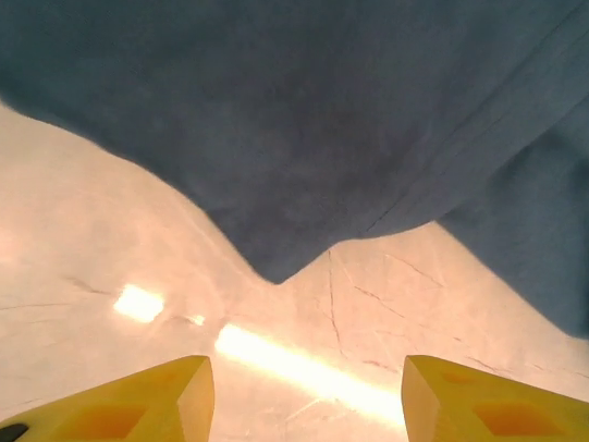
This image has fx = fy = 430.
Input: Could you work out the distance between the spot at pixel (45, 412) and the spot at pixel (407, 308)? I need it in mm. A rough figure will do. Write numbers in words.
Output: One hundred twenty-two millimetres
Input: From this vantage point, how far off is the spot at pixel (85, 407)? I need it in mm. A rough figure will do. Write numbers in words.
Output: Seventy millimetres
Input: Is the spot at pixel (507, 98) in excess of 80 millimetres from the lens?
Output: Yes
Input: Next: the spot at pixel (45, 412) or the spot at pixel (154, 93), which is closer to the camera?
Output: The spot at pixel (45, 412)
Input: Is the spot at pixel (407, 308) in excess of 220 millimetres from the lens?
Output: No
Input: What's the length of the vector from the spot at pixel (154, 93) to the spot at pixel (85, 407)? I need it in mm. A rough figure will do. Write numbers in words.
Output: One hundred millimetres
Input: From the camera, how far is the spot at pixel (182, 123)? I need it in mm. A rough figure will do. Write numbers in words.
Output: One hundred forty-one millimetres
